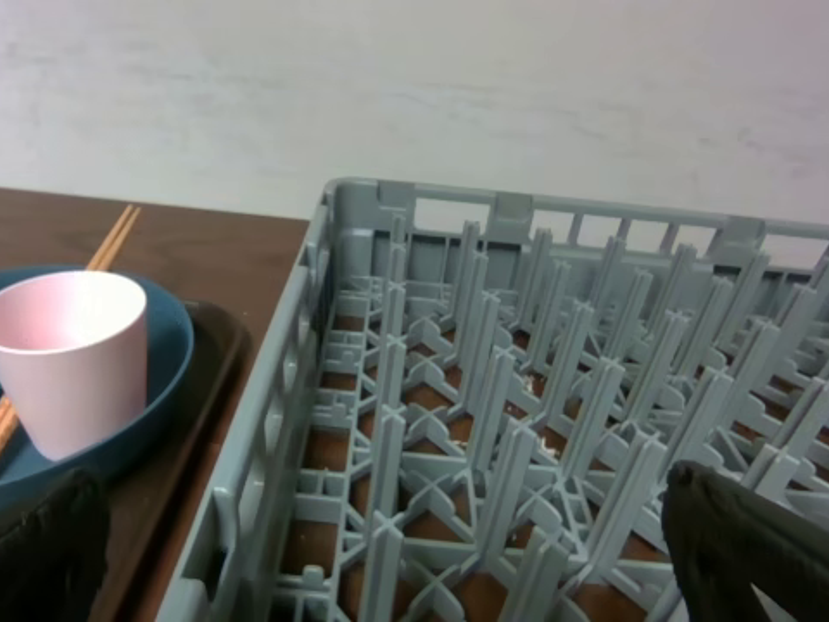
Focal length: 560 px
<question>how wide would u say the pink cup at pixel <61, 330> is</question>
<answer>0.070 m or so.</answer>
